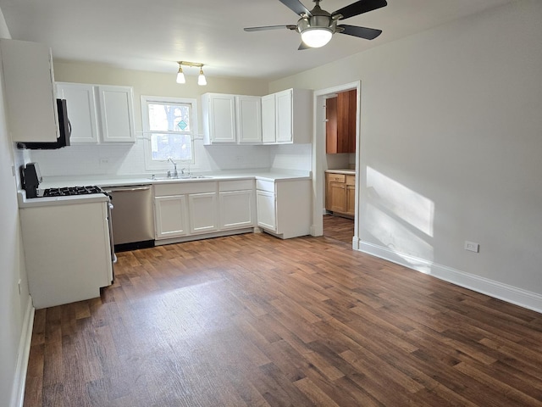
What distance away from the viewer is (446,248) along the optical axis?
138 inches

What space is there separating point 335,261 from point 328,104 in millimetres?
3705

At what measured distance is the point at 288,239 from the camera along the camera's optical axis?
5.21 m

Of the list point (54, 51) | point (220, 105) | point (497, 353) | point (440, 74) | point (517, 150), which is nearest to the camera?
point (497, 353)

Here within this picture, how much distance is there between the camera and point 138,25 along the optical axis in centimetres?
320

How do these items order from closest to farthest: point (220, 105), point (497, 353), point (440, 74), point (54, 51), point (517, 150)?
point (497, 353) < point (517, 150) < point (440, 74) < point (54, 51) < point (220, 105)

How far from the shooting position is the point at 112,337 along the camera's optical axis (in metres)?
2.56

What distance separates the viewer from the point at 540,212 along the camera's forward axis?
2.80m

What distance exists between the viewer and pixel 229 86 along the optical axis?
5.86 m

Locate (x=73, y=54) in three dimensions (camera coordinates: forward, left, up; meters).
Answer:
(4.20, 2.35, 1.77)

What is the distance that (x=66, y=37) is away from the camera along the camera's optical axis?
3.55 meters

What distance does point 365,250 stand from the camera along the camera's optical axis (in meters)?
4.52

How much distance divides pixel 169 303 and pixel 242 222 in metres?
2.50

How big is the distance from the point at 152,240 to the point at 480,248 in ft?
12.9

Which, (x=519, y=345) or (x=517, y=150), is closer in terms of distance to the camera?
(x=519, y=345)

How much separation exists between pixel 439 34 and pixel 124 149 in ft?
13.8

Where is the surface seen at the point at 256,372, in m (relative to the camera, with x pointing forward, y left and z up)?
(2.12, 0.09, -1.02)

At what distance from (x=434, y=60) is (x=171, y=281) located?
3427 mm

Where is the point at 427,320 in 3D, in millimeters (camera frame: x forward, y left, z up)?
(2717, -1204, -904)

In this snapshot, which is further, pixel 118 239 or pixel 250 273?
pixel 118 239

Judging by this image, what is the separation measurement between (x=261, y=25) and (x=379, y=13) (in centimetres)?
106

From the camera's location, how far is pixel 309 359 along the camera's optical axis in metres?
2.24

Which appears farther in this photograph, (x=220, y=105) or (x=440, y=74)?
(x=220, y=105)
